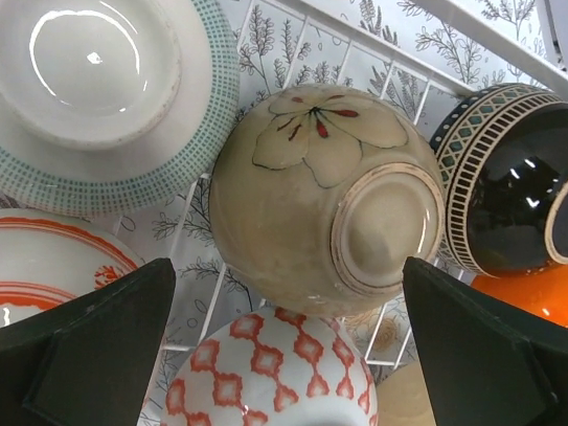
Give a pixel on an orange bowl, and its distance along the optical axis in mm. x=558, y=297, 240 mm
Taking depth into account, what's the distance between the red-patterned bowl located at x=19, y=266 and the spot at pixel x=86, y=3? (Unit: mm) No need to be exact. About 84 mm.
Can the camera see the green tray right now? No.
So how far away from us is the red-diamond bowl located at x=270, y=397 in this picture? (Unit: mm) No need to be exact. About 169 mm.
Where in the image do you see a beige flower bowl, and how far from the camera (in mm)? x=322, y=198, 150 mm
